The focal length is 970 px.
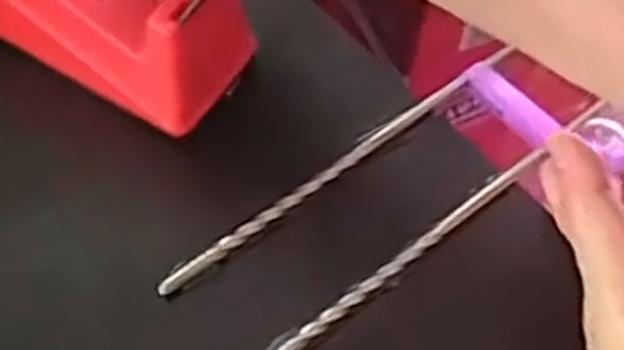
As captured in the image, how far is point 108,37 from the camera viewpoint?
1.307 feet

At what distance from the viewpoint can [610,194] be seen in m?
0.34

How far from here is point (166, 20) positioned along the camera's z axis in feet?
1.22

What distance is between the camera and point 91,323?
25.12 inches

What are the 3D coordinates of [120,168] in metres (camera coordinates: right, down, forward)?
(-0.093, -0.003, 0.463)

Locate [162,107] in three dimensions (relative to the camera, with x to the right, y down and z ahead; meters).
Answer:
(-0.064, -0.029, 0.409)

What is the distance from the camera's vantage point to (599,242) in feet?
1.10

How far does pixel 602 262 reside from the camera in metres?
0.34

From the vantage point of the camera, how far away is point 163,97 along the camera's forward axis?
0.41 m

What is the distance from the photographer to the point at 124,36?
395 mm

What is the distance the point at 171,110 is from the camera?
409mm
